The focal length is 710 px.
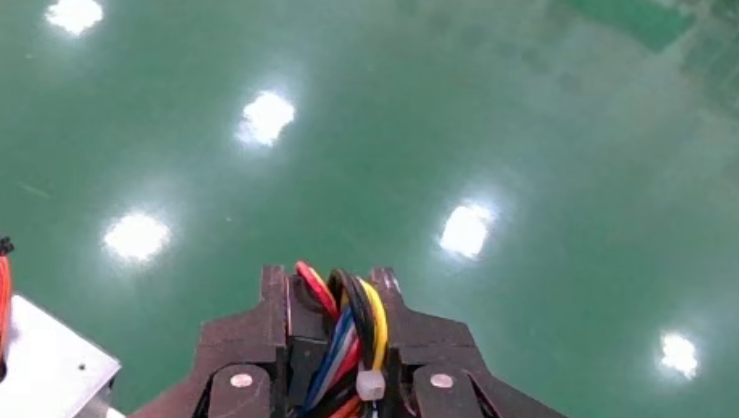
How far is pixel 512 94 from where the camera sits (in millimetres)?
3191

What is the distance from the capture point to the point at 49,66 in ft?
6.586

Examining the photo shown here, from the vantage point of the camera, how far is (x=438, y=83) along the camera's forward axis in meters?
2.989

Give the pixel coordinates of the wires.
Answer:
(317,405)

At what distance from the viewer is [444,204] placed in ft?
7.832

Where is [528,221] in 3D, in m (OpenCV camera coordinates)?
(0.535, 0.052, 2.516)

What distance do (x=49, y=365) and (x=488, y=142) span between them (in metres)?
2.583

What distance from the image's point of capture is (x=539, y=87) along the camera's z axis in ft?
11.019

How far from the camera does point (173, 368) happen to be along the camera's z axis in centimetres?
147.9

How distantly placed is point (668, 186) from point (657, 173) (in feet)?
0.249

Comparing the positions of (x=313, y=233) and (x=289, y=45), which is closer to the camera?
(x=313, y=233)

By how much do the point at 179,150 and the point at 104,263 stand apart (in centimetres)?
50.9

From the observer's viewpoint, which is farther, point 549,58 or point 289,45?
point 549,58

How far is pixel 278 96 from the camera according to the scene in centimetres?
241.8

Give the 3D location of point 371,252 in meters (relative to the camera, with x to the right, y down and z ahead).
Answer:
(0.001, 0.129, 2.054)

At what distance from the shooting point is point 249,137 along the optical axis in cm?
218.7

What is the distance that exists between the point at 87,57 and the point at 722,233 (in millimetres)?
2542

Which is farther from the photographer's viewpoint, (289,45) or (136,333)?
(289,45)
